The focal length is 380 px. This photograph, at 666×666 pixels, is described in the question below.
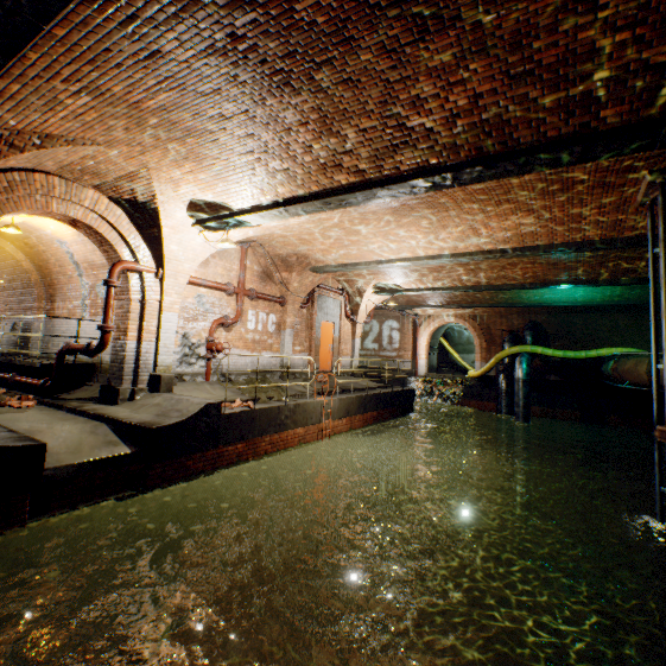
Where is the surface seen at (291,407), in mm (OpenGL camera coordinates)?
(-1160, -2031, -10499)

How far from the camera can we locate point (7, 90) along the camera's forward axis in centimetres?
448

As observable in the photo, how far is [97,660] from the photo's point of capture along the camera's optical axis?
648 centimetres

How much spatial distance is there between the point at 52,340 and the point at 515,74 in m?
14.3

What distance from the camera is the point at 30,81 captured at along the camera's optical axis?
432 centimetres

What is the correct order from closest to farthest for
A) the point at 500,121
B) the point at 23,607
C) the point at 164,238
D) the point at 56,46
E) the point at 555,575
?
the point at 56,46
the point at 500,121
the point at 23,607
the point at 164,238
the point at 555,575

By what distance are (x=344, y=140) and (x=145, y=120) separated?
9.88ft

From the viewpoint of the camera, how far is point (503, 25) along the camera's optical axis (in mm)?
3707

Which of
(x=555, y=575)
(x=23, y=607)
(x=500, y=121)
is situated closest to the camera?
(x=500, y=121)

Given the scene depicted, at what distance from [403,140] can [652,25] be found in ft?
9.04

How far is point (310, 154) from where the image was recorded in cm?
607

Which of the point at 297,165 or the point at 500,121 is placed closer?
the point at 500,121

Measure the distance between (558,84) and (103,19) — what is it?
4.87m

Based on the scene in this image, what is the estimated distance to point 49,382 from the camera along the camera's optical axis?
30.8 ft

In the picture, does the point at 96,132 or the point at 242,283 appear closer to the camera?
the point at 96,132

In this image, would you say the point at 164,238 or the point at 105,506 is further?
the point at 164,238

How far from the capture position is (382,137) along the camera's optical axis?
5.47 m

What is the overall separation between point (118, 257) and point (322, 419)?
23.7 ft

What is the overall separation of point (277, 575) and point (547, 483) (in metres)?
15.9

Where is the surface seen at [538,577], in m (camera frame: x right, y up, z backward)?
(6.57, -7.83, -12.88)

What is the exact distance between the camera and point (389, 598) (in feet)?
35.3

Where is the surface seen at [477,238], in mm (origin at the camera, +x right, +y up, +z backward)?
(3679, 2445, -9748)

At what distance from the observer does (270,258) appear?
12.6 m
